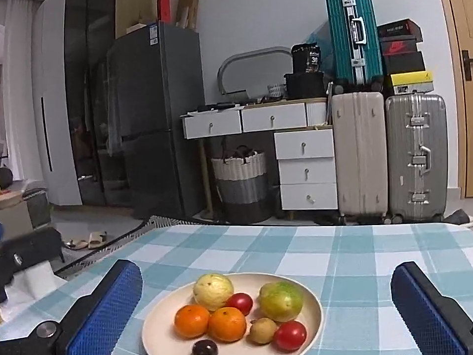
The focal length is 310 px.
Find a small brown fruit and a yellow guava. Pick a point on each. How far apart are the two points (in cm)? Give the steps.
Small brown fruit: pixel (261, 330), depth ≈ 28.5 cm
Yellow guava: pixel (211, 291), depth ≈ 34.2 cm
Difference in the image plane ≈ 6.4 cm
Depth difference = 34.2 - 28.5 = 5.7 cm
Straight-line distance = √(difference in the image plane² + depth difference²) = √(6.4² + 5.7²) = 8.6 cm
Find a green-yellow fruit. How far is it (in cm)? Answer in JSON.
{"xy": [280, 301], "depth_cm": 30.9}
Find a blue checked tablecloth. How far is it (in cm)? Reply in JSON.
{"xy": [352, 264], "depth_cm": 44.7}
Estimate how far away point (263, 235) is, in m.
0.611
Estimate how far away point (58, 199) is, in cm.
307.0
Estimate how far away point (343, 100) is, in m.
1.822
